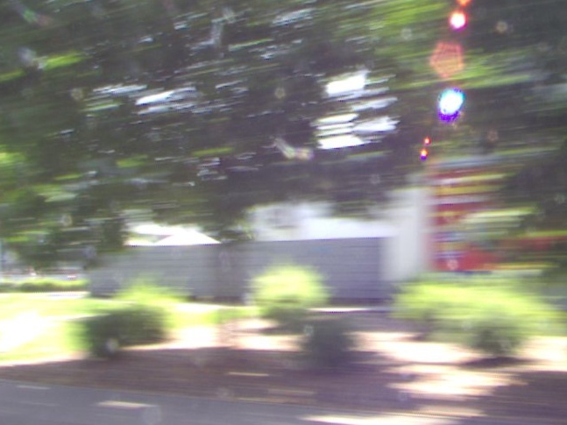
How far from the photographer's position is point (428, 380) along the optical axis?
32.9 feet

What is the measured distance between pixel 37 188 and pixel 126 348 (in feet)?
13.0

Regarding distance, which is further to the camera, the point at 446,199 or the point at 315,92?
the point at 446,199

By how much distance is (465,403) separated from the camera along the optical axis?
8733 millimetres

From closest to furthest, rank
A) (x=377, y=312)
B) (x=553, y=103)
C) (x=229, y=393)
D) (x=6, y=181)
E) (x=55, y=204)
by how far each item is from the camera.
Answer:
1. (x=553, y=103)
2. (x=229, y=393)
3. (x=55, y=204)
4. (x=6, y=181)
5. (x=377, y=312)

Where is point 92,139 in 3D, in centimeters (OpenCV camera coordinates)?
(-218, -79, 1040)

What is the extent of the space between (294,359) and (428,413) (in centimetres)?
291

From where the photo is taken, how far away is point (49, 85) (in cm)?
1137

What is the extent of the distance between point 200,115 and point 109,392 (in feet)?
11.5

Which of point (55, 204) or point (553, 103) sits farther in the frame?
point (55, 204)

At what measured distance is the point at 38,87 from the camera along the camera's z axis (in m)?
11.1

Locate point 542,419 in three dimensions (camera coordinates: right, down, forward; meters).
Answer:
(2.43, 1.86, 7.77)

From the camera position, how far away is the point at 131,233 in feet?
47.8

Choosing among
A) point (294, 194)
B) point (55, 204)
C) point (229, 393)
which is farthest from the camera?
point (55, 204)

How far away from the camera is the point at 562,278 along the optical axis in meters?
10.2

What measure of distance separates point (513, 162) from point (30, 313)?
16.6 m

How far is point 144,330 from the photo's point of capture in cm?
1571

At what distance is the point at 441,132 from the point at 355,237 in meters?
17.6

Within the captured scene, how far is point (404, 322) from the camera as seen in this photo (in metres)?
16.2

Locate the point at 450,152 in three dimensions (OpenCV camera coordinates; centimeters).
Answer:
(137, -47, 693)

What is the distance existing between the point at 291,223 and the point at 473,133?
18.6 m

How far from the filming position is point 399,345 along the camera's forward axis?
13364 mm

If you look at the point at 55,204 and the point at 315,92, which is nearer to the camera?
the point at 315,92
